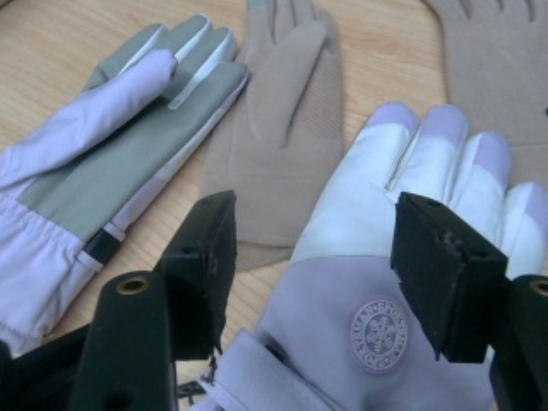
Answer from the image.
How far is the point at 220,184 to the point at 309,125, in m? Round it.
0.07 m

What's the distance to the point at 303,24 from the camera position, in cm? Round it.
29 cm

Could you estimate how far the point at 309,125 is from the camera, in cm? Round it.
25 cm

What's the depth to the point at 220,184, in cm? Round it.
24 cm

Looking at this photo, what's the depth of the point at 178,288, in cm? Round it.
7 cm

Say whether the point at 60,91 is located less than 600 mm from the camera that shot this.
yes

